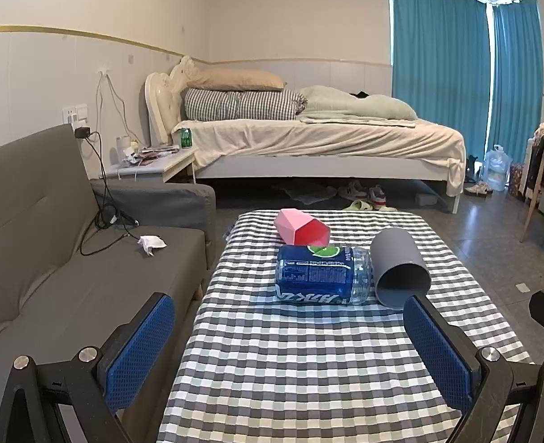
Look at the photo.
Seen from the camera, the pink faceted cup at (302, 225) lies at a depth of 40.1 centimeters.
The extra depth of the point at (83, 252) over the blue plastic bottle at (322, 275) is 51.4 centimeters.
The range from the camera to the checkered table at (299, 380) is 23.3 centimeters.
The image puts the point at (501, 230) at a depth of 146.3 centimeters.
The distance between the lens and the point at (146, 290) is 66.7 centimeters.
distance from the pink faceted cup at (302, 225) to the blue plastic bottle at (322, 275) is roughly 11.2 centimeters
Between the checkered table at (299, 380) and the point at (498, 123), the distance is 411.4 centimeters.
